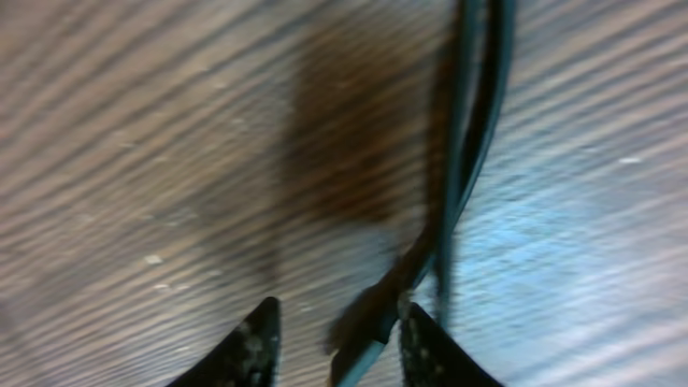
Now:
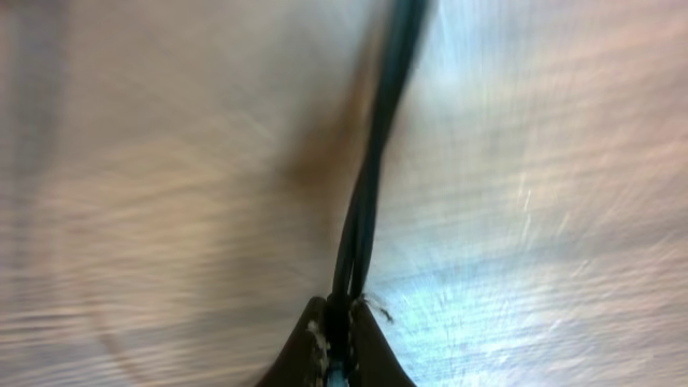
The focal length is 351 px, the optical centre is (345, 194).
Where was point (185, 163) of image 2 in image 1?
out of view
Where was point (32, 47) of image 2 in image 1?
out of view
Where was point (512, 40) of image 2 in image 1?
out of view
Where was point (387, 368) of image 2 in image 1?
on the gripper
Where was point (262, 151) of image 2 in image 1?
out of view
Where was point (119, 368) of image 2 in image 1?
out of view
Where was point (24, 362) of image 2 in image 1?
out of view
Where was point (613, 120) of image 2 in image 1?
out of view
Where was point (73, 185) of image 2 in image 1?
out of view
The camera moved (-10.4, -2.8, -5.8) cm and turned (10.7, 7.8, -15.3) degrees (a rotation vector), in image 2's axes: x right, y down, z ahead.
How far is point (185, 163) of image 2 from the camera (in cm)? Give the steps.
In image 1: out of view, so can't triangulate
Depth by eye ≈ 14.4 cm
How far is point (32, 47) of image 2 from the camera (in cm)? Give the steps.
In image 1: out of view, so can't triangulate
Depth by eye ≈ 13.8 cm
